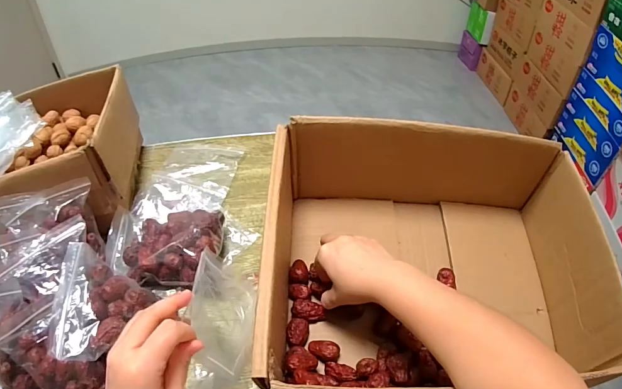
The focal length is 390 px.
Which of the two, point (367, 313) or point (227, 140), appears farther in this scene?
point (227, 140)

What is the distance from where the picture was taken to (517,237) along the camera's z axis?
57.1cm

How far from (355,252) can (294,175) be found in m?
0.189

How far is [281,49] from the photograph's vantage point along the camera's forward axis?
2545 millimetres

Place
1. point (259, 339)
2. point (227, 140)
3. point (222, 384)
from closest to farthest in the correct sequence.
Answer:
point (259, 339) < point (222, 384) < point (227, 140)

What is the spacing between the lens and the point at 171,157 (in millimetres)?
698

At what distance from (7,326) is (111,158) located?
0.277 metres

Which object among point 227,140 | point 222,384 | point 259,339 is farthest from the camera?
point 227,140

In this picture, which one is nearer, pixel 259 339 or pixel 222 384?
pixel 259 339

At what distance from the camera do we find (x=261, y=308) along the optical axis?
0.335 meters

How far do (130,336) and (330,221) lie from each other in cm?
36.5

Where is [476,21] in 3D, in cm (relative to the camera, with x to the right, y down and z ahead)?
(107.4, -118.8, 222.3)

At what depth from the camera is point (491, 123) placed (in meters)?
2.003

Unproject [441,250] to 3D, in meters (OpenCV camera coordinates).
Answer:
(0.197, 0.080, 0.557)

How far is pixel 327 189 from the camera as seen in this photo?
593 millimetres

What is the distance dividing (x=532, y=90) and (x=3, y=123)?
86.08 inches

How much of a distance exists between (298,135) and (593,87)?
1.583 meters

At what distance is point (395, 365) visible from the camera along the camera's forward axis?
40.2 centimetres

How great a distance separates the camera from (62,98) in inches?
23.66

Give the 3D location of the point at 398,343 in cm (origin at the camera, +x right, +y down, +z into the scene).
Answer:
(10.8, 17.8, 43.4)

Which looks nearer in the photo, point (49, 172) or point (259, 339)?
point (259, 339)

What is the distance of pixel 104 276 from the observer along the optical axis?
40.2 centimetres

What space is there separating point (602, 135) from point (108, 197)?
69.31 inches
